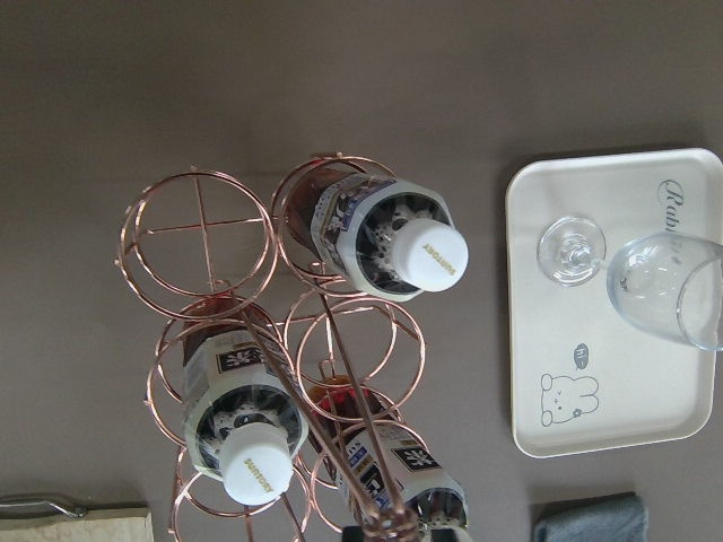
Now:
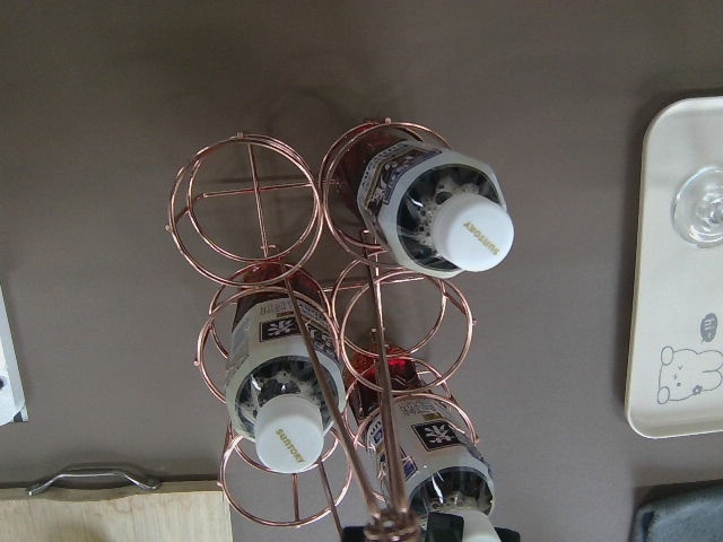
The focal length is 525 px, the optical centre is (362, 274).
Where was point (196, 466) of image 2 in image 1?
[120, 495]
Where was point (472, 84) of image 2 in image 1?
[356, 151]
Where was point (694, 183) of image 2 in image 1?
[554, 231]
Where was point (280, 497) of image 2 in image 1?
[201, 523]
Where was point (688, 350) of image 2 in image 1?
[565, 377]
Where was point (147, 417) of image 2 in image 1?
[74, 449]
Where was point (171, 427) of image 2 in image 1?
[96, 458]
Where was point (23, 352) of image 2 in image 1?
out of view
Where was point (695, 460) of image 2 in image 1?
[582, 478]
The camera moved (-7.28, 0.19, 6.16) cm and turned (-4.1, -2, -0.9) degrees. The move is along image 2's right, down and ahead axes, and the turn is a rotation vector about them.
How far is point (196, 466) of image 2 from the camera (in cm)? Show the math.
Match in image 1: (120, 495)
Lens distortion: small
Without the rotation = (120, 495) rotated by (4.1, 2, 0.9) degrees = (145, 446)
Disparity in x = 145 - 196 = -51 px
Pixels from centre = 145 - 362 = -217 px
Depth = (focal length * move right - pixels from centre * move ahead) / disparity = (525 * (-7.28) - (-217) * 6.16) / (-51) = (-3822 - (-1336.72)) / (-51) = -2485.28 / (-51) = 48.7 cm
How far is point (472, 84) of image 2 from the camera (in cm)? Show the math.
Match in image 1: (356, 151)
Lens distortion: small
Without the rotation = (356, 151) rotated by (4.1, 2, 0.9) degrees = (377, 111)
Disparity in x = 377 - 472 = -95 px
Pixels from centre = 377 - 362 = 15 px
Depth = (focal length * move right - pixels from centre * move ahead) / disparity = (525 * (-7.28) - 15 * 6.16) / (-95) = (-3822 - 92.4) / (-95) = -3914.4 / (-95) = 41.2 cm
